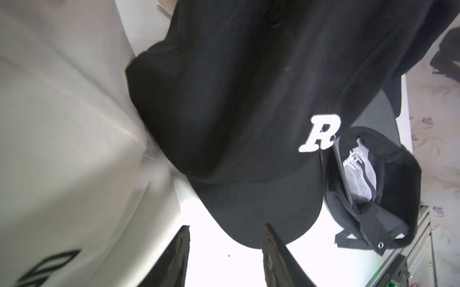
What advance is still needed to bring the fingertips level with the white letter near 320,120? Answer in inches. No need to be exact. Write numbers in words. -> Two inches
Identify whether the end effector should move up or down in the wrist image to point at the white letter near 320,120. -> Up
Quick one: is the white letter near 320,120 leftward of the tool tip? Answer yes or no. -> No
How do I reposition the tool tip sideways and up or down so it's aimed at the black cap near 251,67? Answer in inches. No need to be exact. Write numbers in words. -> Right: zero inches; up: three inches
